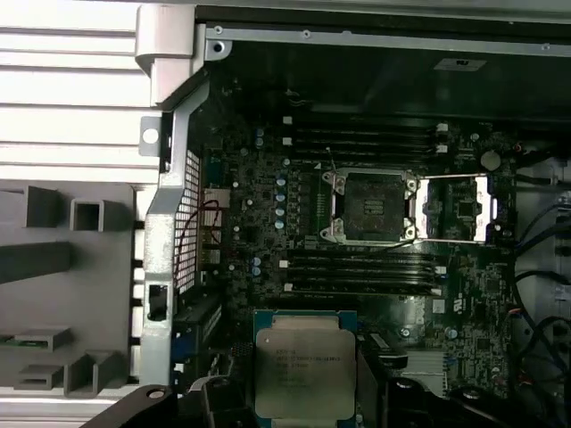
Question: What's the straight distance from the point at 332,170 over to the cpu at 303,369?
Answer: About 9.0 inches.

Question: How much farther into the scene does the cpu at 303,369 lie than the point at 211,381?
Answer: About 1.6 inches.

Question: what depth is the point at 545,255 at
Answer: About 14.4 inches.

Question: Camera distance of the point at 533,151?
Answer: About 14.3 inches.

